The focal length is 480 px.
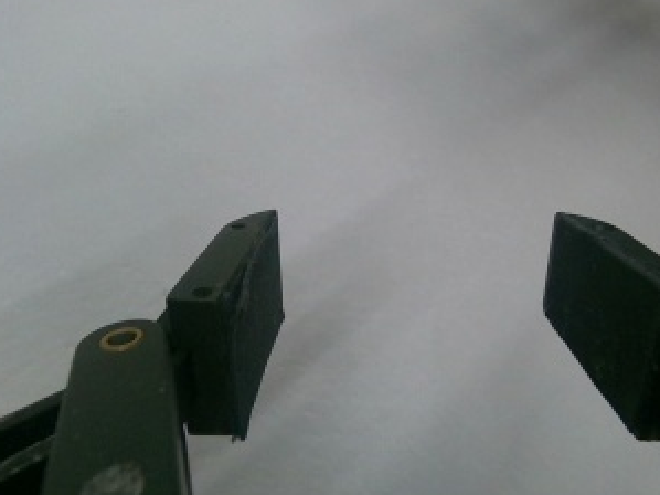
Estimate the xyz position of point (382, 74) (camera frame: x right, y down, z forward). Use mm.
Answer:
(22, -73, 199)

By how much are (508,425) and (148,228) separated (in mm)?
127

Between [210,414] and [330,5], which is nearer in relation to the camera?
[210,414]

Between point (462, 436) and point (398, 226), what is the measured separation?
2.81 inches

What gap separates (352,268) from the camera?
0.158 m

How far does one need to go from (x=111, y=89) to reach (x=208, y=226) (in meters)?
0.061

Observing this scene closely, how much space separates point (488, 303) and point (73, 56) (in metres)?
0.167

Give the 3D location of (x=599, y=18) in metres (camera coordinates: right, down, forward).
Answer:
(0.150, -0.127, 0.253)

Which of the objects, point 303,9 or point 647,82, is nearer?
point 303,9

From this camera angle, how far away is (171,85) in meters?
0.174

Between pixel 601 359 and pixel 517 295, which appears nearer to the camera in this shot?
pixel 601 359

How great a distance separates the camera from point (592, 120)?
0.216 metres

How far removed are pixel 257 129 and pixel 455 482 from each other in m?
0.132

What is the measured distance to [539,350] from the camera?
0.160 metres

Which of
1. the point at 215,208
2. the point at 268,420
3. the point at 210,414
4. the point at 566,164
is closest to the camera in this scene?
the point at 210,414

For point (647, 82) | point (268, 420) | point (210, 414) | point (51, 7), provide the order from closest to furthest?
point (210, 414), point (268, 420), point (51, 7), point (647, 82)

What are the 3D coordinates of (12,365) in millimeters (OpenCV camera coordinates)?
(-81, 30, 128)

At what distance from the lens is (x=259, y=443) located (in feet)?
0.431

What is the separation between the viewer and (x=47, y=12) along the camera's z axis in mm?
176

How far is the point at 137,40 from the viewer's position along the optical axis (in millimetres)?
179

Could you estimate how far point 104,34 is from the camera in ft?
0.583

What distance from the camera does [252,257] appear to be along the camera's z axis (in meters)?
0.087

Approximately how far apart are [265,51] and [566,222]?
0.461 ft
